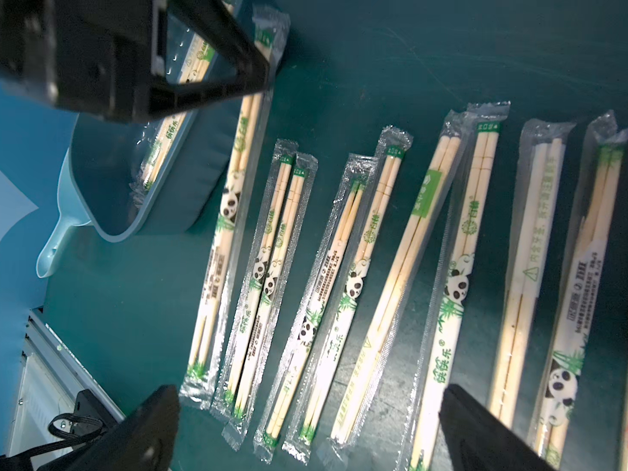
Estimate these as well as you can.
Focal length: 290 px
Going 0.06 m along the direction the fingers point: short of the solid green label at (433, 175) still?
Yep
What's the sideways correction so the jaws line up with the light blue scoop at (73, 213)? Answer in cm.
Left: 30.3 cm
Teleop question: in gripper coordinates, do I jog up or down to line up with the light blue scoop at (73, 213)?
Down
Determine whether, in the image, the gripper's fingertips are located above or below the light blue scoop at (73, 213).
Below
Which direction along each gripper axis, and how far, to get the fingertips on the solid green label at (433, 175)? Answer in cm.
Right: 7.9 cm; up: 4.5 cm; forward: 11.6 cm
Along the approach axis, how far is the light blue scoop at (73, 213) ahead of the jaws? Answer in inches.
11.5 in
